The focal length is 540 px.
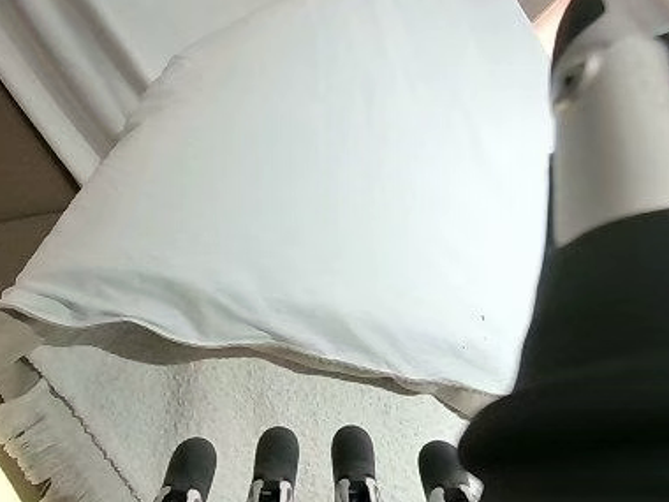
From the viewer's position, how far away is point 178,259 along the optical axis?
1.313ft

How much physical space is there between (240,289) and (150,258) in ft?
0.230

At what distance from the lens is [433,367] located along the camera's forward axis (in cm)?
44.9

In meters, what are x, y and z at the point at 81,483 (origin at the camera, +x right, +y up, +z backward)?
(-0.200, -0.184, -0.399)

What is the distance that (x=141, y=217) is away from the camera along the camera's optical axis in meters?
0.408

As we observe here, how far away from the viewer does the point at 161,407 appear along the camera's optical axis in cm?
41.1

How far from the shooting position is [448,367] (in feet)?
1.490

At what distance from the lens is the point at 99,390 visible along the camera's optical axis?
0.407m

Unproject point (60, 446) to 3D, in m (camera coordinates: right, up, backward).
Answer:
(-0.219, -0.156, -0.405)

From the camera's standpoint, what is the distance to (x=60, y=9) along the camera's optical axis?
0.584 m

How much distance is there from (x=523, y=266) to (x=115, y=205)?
1.333ft

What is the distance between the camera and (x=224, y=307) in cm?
40.2

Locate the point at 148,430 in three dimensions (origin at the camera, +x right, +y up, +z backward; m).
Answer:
(-0.146, -0.141, -0.403)

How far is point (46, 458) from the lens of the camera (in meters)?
0.410
